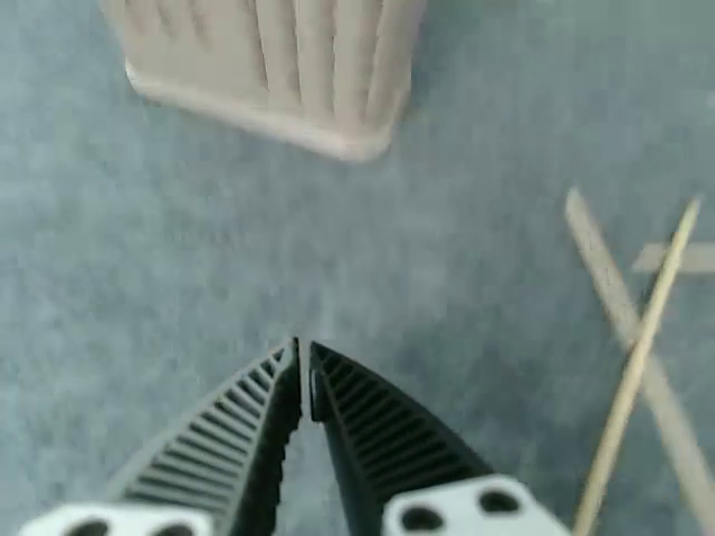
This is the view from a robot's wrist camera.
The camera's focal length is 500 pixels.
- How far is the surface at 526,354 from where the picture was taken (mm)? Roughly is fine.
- Estimated at 218 millimetres.
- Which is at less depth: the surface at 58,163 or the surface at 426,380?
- It's the surface at 426,380.
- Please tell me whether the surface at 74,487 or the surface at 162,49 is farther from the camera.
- Farther: the surface at 162,49
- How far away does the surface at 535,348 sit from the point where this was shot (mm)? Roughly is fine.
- That's 219 millimetres.
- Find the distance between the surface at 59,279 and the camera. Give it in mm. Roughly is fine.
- The surface at 59,279 sits about 225 millimetres away.
